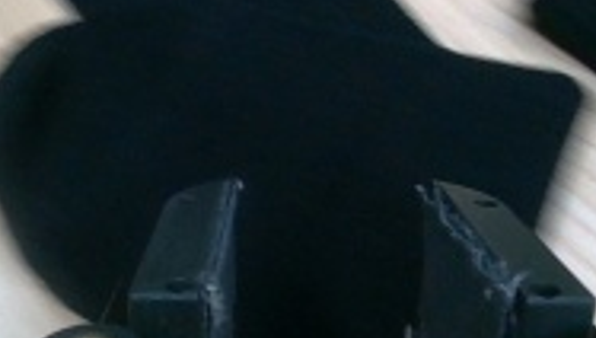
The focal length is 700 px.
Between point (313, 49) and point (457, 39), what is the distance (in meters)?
0.040

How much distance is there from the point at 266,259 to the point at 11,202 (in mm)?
57

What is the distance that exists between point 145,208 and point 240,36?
2.05 inches

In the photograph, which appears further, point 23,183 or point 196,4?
point 196,4

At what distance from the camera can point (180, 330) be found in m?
0.071

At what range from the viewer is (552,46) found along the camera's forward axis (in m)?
0.190

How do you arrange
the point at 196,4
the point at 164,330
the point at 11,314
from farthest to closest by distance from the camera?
the point at 196,4
the point at 11,314
the point at 164,330

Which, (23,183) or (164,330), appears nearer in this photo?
(164,330)

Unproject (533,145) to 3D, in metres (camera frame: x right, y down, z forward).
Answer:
(0.057, -0.006, 0.173)

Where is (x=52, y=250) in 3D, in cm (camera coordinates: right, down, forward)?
(-5.0, 1.6, 13.6)

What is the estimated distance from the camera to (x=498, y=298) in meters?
0.075

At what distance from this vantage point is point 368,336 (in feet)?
0.427

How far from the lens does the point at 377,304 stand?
136mm

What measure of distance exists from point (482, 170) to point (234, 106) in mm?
60

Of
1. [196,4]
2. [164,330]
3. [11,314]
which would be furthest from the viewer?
[196,4]

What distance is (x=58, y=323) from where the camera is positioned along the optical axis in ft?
0.432

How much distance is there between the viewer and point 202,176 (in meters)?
0.153

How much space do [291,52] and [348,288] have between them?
6.3 cm

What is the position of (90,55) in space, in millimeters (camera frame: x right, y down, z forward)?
(-50, -27, 166)

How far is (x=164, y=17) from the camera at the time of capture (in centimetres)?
17.2

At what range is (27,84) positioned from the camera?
0.530 feet

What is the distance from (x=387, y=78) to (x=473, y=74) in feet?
0.075
